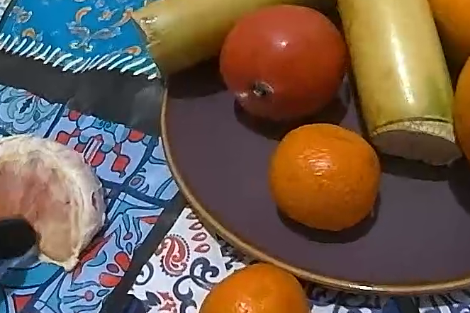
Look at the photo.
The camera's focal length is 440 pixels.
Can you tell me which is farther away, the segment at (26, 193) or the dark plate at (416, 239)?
The segment is the more distant one.
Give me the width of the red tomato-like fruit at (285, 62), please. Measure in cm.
About 5.1 cm, judging by the image.
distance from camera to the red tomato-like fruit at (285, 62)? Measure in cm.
The camera is 15.7 cm from the red tomato-like fruit at (285, 62).
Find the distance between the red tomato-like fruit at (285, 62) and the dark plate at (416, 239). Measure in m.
It comes to 0.079 m.
